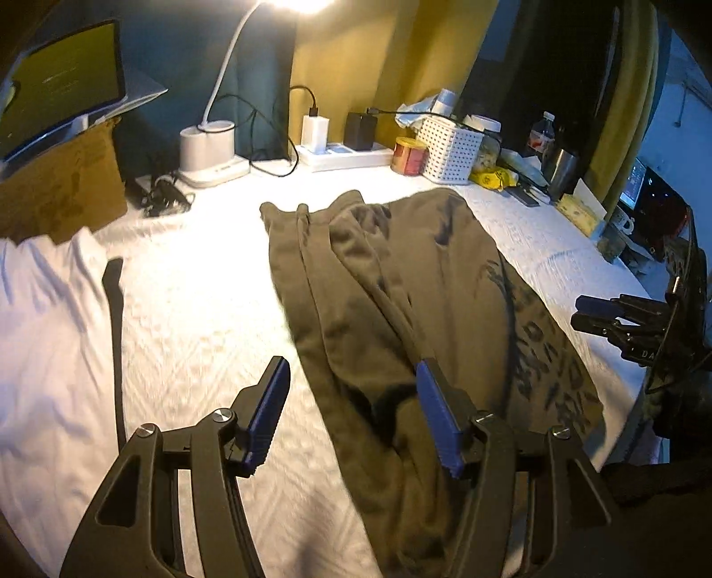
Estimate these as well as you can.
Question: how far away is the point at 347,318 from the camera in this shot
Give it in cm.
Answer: ~18.9 centimetres

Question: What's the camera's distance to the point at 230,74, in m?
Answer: ~0.268 metres

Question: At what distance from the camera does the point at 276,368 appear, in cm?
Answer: ~10.3 centimetres

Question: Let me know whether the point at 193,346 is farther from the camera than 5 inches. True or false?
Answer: true

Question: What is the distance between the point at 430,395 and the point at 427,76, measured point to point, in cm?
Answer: ~53.4 centimetres

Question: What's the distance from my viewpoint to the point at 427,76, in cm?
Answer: ~37.3 centimetres

